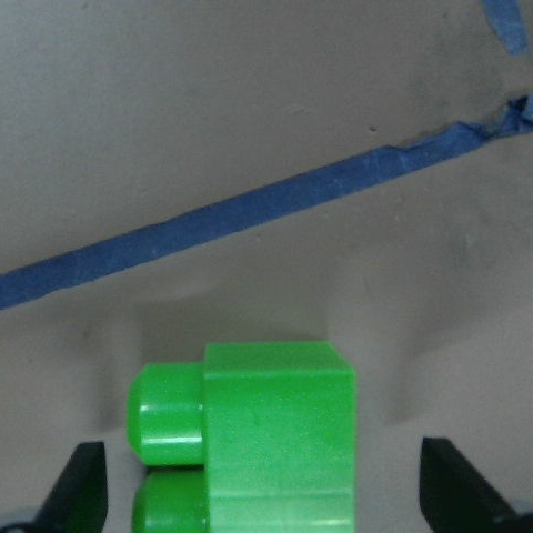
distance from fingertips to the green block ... 4.0 centimetres.
